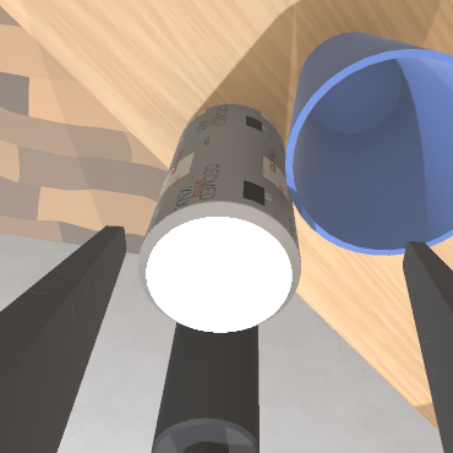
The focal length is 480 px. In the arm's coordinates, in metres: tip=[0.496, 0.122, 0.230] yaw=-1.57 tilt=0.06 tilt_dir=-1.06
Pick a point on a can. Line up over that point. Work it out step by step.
Can: at (223, 225)
Where the gripper would land: (258, 56)
Gap right in the image ≈ -0.013 m
Gap up in the image ≈ -0.036 m
Image right, in the arm's axes = (cos(yaw), sin(yaw)) = (cos(-1.57), sin(-1.57)) = (0.001, -1.000)
Image up, in the arm's axes = (-sin(yaw), cos(yaw)) = (1.000, 0.001)
Move = gap right * image right + gap up * image up = -0.013 * (0.001, -1.000) + (-0.036) * (1.000, 0.001) = (-0.036, 0.013) m
Goal = tip + move = (0.496, 0.122) + (-0.036, 0.013) = (0.460, 0.135) m
Distance to move = sqrt((-0.036)^2 + 0.013^2) = 0.038 m
Lined up before moving (within 0.02 m)? 0.038 >= 0.02, so no
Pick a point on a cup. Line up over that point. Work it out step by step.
Cup: at (393, 143)
Where the gripper would land: (258, 56)
Gap right in the image ≈ 0.078 m
Gap up in the image ≈ -0.039 m
Image right, in the arm's axes = (cos(yaw), sin(yaw)) = (cos(-1.57), sin(-1.57)) = (0.001, -1.000)
Image up, in the arm's axes = (-sin(yaw), cos(yaw)) = (1.000, 0.001)
Move = gap right * image right + gap up * image up = 0.078 * (0.001, -1.000) + (-0.039) * (1.000, 0.001) = (-0.039, -0.078) m
Goal = tip + move = (0.496, 0.122) + (-0.039, -0.078) = (0.457, 0.044) m
Distance to move = sqrt((-0.039)^2 + (-0.078)^2) = 0.087 m
Lined up before moving (within 0.02 m)? 0.087 >= 0.02, so no
